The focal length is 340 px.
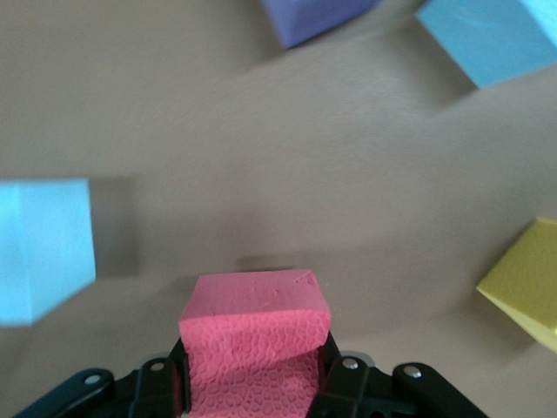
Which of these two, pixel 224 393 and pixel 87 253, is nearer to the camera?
pixel 224 393

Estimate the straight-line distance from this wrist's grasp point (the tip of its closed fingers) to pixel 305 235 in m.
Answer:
0.069

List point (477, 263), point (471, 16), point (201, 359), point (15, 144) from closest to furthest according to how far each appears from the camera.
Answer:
point (201, 359)
point (471, 16)
point (15, 144)
point (477, 263)

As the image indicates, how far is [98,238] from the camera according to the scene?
0.203 meters

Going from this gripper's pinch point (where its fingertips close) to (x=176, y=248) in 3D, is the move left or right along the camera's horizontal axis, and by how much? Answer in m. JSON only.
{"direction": "left", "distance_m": 0.053}

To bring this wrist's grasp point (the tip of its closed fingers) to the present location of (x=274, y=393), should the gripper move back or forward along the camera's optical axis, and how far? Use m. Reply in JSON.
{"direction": "back", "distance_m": 0.038}

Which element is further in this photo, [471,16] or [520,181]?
[520,181]

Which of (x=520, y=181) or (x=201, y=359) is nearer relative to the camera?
(x=201, y=359)

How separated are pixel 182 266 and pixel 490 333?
0.687 ft

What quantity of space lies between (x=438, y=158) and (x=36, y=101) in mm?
242

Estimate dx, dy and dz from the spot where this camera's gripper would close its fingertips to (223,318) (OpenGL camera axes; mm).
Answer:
(-10, 21, 43)

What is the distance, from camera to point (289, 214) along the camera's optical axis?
0.680 feet

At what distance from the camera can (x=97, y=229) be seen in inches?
7.97

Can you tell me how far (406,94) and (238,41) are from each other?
0.104 m

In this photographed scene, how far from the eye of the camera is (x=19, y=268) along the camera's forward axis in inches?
5.70

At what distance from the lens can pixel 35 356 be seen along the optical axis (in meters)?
0.211

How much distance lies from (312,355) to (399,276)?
0.366 feet

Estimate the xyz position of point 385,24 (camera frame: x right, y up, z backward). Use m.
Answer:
(0.062, 0.110, -0.197)

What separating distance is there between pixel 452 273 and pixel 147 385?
0.193m

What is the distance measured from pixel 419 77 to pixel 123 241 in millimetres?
205

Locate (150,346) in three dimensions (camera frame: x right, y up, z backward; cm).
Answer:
(-8.2, -8.6, -21.3)

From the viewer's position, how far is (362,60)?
19.9cm

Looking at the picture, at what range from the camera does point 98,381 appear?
0.342 ft

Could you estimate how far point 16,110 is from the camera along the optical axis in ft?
0.632

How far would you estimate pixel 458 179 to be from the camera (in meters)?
0.211

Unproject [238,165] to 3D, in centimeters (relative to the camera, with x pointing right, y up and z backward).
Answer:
(-2.5, 2.7, -20.2)

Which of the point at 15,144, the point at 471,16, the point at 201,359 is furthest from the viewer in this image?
the point at 15,144
